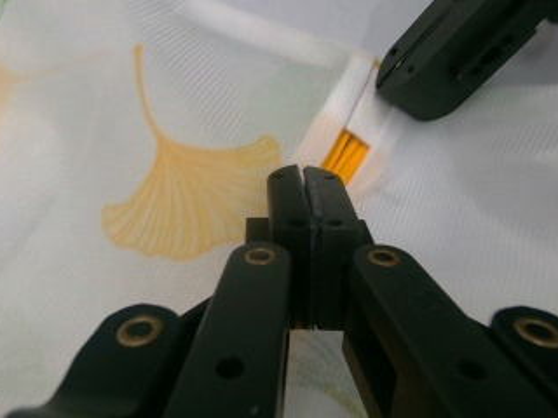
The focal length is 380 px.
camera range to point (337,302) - 7.6 centimeters.
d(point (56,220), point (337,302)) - 9.0 centimeters.
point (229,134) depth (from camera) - 12.4 centimeters.
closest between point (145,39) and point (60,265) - Point (60,265).
